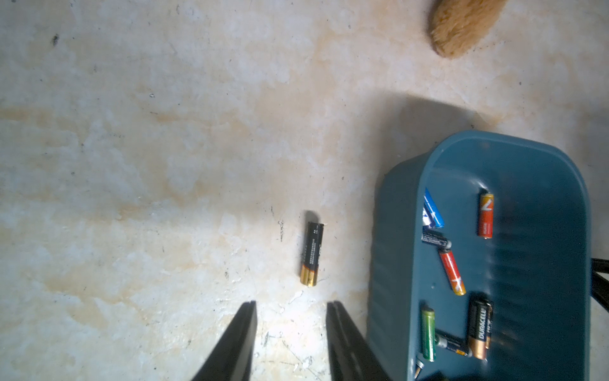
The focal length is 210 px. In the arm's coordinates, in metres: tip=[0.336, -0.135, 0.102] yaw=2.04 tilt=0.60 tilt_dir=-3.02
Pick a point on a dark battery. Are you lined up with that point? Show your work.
Dark battery: at (309, 271)
Spot straight below the gripper: (273, 264)
Offset right in the image ~ 0.028 m
Offset up in the image ~ -0.004 m
Image right, in the arm's axes = (cos(yaw), sin(yaw)) = (cos(2.04), sin(2.04)) = (-0.452, 0.892)
Image up, in the arm's axes = (-sin(yaw), cos(yaw)) = (-0.892, -0.452)
Move = offset right * image right + offset up * image up = 0.028 * (-0.452, 0.892) + (-0.004) * (-0.892, -0.452) = (-0.009, 0.027) m
Goal = tip + move = (0.336, -0.135) + (-0.009, 0.027) = (0.327, -0.108) m
Length of the move = sqrt((-0.009)**2 + 0.027**2) = 0.028 m
Lined up (within 0.02 m)? 0.028 >= 0.02, so no
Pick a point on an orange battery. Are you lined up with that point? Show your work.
Orange battery: at (487, 197)
Spot straight below the gripper: (273, 264)
Offset right in the image ~ 0.219 m
Offset up in the image ~ 0.055 m
Image right, in the arm's axes = (cos(yaw), sin(yaw)) = (cos(2.04), sin(2.04)) = (-0.452, 0.892)
Image up, in the arm's axes = (-sin(yaw), cos(yaw)) = (-0.892, -0.452)
Move = offset right * image right + offset up * image up = 0.219 * (-0.452, 0.892) + 0.055 * (-0.892, -0.452) = (-0.148, 0.170) m
Goal = tip + move = (0.336, -0.135) + (-0.148, 0.170) = (0.188, 0.035) m
Length of the move = sqrt((-0.148)**2 + 0.170**2) = 0.225 m
Lined up (within 0.02 m)? 0.225 >= 0.02, so no
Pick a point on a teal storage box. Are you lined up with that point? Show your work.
Teal storage box: at (529, 266)
Spot straight below the gripper: (273, 264)
Offset right in the image ~ 0.240 m
Offset up in the image ~ -0.007 m
Image right, in the arm's axes = (cos(yaw), sin(yaw)) = (cos(2.04), sin(2.04)) = (-0.452, 0.892)
Image up, in the arm's axes = (-sin(yaw), cos(yaw)) = (-0.892, -0.452)
Move = offset right * image right + offset up * image up = 0.240 * (-0.452, 0.892) + (-0.007) * (-0.892, -0.452) = (-0.102, 0.217) m
Goal = tip + move = (0.336, -0.135) + (-0.102, 0.217) = (0.234, 0.082) m
Length of the move = sqrt((-0.102)**2 + 0.217**2) = 0.240 m
Lined up (within 0.02 m)? 0.240 >= 0.02, so no
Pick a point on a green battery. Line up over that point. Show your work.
Green battery: at (428, 315)
Spot straight below the gripper: (273, 264)
Offset right in the image ~ 0.146 m
Offset up in the image ~ -0.049 m
Image right, in the arm's axes = (cos(yaw), sin(yaw)) = (cos(2.04), sin(2.04)) = (-0.452, 0.892)
Image up, in the arm's axes = (-sin(yaw), cos(yaw)) = (-0.892, -0.452)
Move = offset right * image right + offset up * image up = 0.146 * (-0.452, 0.892) + (-0.049) * (-0.892, -0.452) = (-0.022, 0.152) m
Goal = tip + move = (0.336, -0.135) + (-0.022, 0.152) = (0.314, 0.017) m
Length of the move = sqrt((-0.022)**2 + 0.152**2) = 0.154 m
Already lined up (within 0.02 m)? 0.154 >= 0.02, so no
